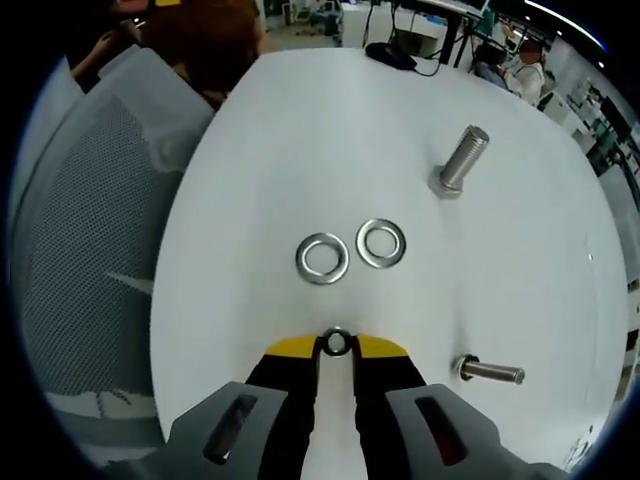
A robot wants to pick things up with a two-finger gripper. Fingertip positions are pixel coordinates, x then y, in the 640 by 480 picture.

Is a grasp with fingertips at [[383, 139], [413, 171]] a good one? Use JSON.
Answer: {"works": false, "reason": "misses"}

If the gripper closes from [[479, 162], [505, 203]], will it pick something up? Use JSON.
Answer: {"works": false, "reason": "finger_hits_object"}

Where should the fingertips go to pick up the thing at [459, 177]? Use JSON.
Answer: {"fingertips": [[449, 144], [474, 177]]}

